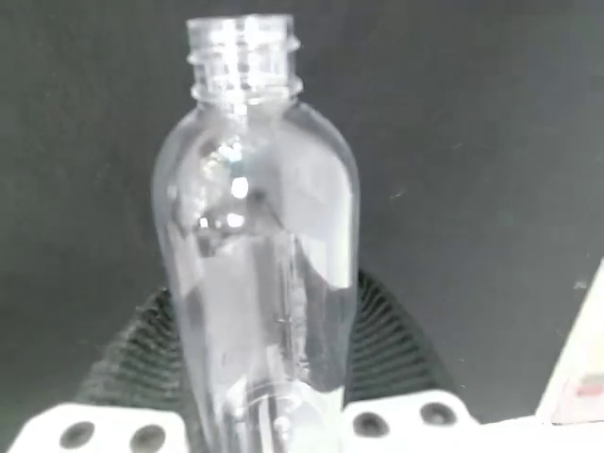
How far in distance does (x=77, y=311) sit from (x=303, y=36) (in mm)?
130

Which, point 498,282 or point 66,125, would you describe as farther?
point 498,282

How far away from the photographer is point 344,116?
0.165 metres

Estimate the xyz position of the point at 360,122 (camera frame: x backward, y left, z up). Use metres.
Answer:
(-0.168, -0.025, 0.039)

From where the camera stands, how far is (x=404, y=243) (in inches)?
7.59

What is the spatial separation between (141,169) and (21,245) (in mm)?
48

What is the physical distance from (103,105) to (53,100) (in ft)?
0.048

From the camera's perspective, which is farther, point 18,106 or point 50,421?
point 18,106

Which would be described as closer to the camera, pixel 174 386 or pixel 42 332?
pixel 174 386

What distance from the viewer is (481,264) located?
0.686 feet

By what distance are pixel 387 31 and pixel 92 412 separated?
0.150 meters

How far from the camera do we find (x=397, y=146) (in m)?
0.176

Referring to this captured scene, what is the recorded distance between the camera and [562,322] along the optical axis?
9.36 inches

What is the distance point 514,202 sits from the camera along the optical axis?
0.202 m

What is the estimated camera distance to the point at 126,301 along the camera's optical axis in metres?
0.165

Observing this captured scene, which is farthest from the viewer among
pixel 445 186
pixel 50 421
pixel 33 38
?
pixel 445 186

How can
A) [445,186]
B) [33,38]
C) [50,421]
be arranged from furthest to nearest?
[445,186], [33,38], [50,421]

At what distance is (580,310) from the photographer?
23.9 centimetres

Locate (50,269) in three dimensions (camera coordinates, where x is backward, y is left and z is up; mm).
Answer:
(-154, 88, -17)

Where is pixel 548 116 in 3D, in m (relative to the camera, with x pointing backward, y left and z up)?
(-0.191, -0.112, 0.047)

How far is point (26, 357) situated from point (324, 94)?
0.488 ft

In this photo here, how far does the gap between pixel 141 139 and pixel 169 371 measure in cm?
8.6

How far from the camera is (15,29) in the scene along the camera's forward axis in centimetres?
12.7
